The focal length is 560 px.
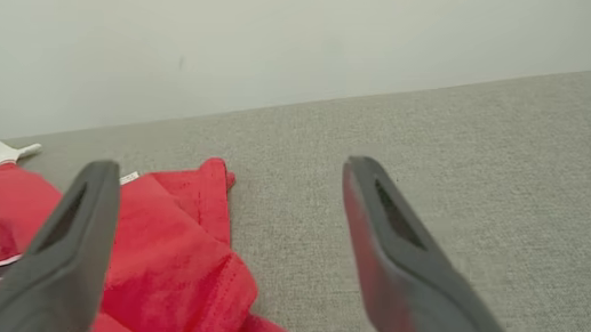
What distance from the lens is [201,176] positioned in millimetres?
353

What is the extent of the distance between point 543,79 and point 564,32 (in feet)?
0.584

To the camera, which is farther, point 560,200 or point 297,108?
point 297,108

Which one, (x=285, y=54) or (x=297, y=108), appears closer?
(x=297, y=108)

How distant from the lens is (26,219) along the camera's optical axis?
11.08 inches

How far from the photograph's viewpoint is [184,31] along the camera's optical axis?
0.643 metres

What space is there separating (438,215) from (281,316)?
10.8 centimetres

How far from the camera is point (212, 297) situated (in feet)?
0.761

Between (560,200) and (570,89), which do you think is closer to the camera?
(560,200)

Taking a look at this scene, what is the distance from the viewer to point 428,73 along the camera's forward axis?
0.658m

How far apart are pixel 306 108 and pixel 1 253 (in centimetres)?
26.2

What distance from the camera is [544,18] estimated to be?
2.061 feet

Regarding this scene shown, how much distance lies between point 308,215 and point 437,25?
0.388 m

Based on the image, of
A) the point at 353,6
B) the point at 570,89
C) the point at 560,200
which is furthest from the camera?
the point at 353,6

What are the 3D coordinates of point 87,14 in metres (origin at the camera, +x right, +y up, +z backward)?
(-0.240, 0.177, -0.635)

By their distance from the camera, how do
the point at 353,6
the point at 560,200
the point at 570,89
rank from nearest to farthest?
1. the point at 560,200
2. the point at 570,89
3. the point at 353,6

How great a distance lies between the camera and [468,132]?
15.63 inches

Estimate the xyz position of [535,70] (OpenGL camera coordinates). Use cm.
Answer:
(26.9, 10.9, -65.5)

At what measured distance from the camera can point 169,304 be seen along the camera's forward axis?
0.732 feet

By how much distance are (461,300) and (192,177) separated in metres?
0.286

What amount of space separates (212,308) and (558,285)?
156mm

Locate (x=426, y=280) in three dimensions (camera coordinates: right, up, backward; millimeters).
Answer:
(19, -17, -84)

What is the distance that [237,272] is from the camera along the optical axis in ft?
0.781
